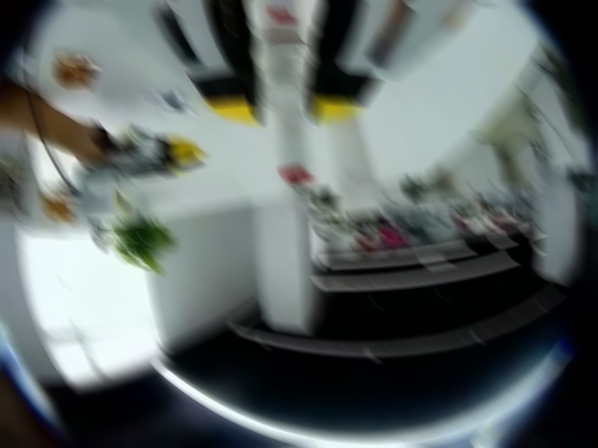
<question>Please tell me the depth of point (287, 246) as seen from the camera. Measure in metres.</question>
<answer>2.92 metres.</answer>
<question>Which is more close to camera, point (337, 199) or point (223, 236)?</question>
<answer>Point (337, 199).</answer>
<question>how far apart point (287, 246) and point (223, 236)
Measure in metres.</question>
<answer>1.24 metres.</answer>
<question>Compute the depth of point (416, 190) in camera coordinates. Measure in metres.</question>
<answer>2.67 metres.</answer>
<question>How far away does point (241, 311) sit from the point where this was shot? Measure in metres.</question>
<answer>3.51 metres.</answer>
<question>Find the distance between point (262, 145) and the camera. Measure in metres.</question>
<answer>0.44 metres.</answer>
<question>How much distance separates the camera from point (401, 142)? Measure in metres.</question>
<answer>0.44 metres.</answer>
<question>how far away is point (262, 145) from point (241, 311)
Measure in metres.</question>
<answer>3.84 metres.</answer>
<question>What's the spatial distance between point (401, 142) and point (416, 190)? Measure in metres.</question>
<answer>2.82 metres.</answer>
